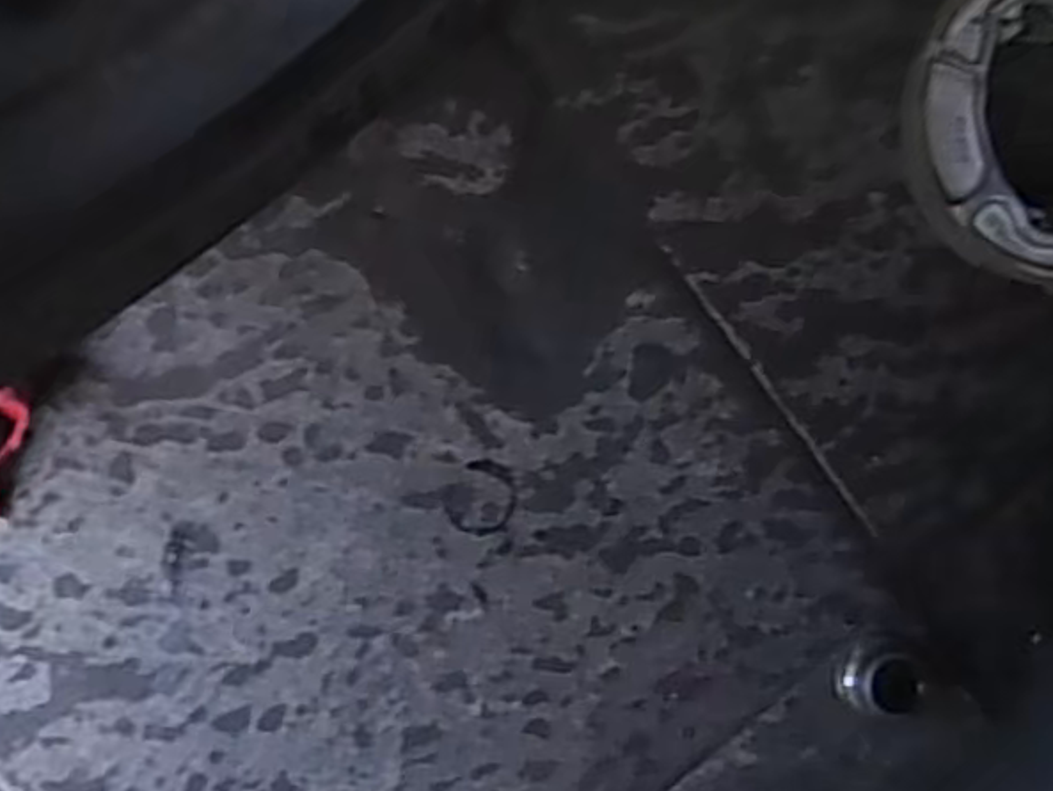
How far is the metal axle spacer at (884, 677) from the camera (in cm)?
43.2
